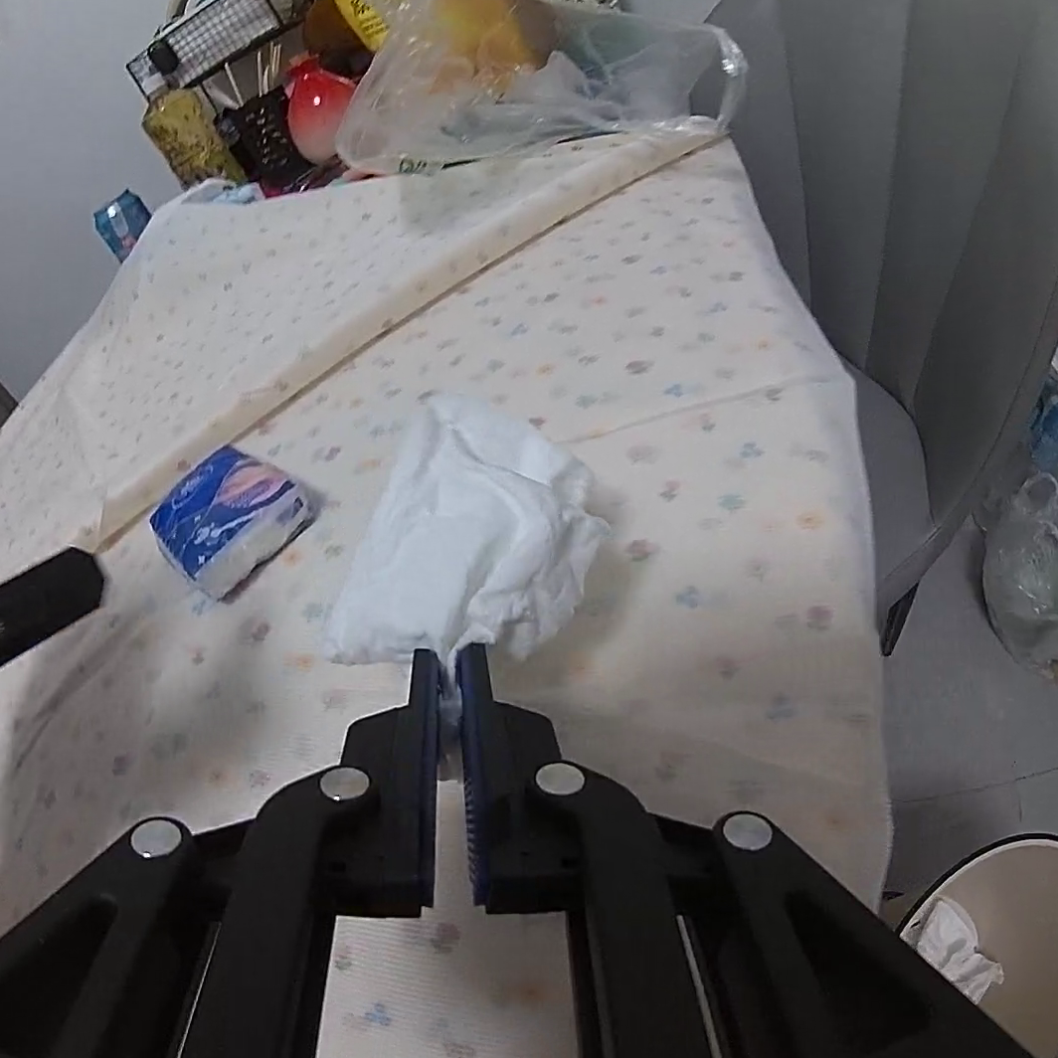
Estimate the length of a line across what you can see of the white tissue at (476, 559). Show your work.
Actual span ≈ 5.4 cm
Edges: (373, 516), (576, 601)
Apparent span = √((576 − 373)² + (601 − 516)²) = 220 px
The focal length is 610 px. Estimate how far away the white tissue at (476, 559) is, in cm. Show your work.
Depth = focal length × actual span ÷ apparent span = 610 × 5.4 ÷ 220 = 15.0 cm
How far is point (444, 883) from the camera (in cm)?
13.1
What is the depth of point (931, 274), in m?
0.383
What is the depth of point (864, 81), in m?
0.361
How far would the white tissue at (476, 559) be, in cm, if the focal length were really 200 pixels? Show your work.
Depth = focal length × actual span ÷ apparent span = 200 × 5.4 ÷ 220 = 4.9 cm
